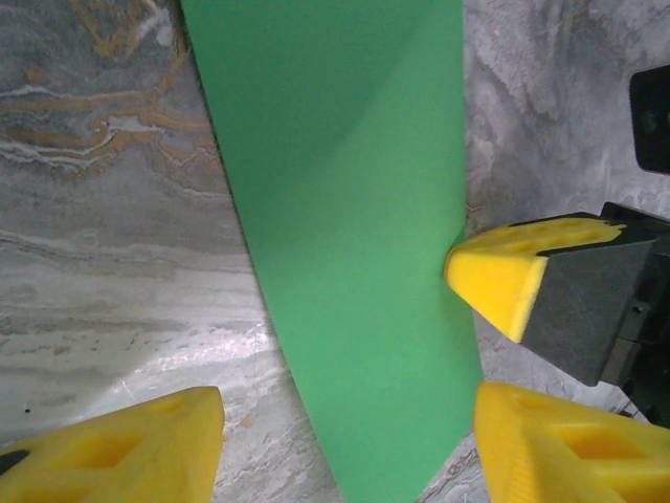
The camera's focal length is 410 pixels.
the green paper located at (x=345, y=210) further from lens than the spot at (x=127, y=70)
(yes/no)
yes
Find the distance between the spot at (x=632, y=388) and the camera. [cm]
Looks like 15.7 centimeters.
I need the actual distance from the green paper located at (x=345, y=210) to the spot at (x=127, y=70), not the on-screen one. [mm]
Close to 73 millimeters.
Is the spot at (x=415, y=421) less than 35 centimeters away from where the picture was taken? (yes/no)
yes
